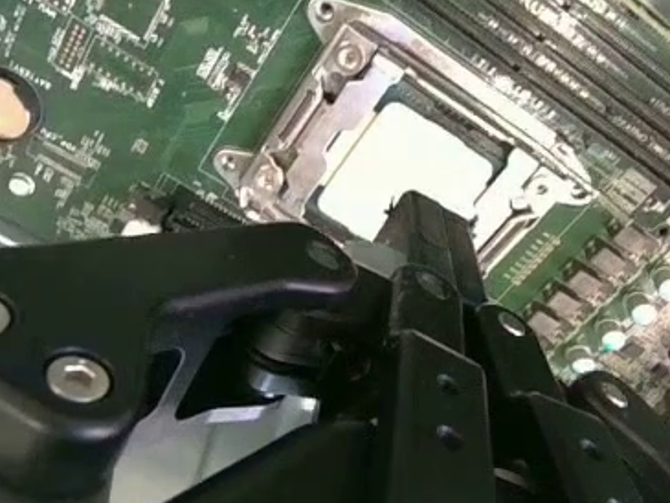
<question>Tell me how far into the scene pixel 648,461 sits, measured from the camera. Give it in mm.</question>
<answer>102 mm.</answer>
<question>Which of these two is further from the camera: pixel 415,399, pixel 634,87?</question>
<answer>Pixel 634,87.</answer>
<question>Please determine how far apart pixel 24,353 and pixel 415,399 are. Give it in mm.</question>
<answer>43 mm.</answer>
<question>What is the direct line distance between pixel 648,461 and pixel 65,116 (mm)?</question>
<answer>197 mm.</answer>
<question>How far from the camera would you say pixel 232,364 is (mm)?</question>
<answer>107 mm.</answer>
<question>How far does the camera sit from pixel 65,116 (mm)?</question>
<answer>231 mm.</answer>
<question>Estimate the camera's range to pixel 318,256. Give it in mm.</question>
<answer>112 mm.</answer>
